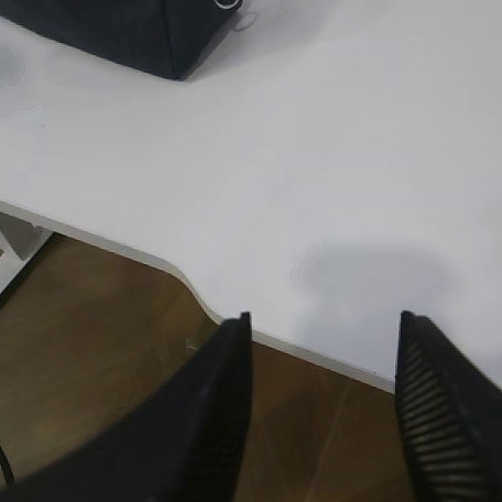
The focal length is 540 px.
Input: how far left or right do the fingers have to go to be in line with the lunch bag at pixel x=108, y=29
[A] right: 16.6 cm [B] left: 16.6 cm
Output: [B]
Input: image from the wrist: is it up or down to get on the lunch bag at pixel x=108, y=29
[A] up [B] down
Output: [A]
Input: tcp to the lunch bag at pixel x=108, y=29 along the approach axis, how far
[A] 16.5 cm [B] 24.8 cm [C] 37.2 cm
Output: [C]
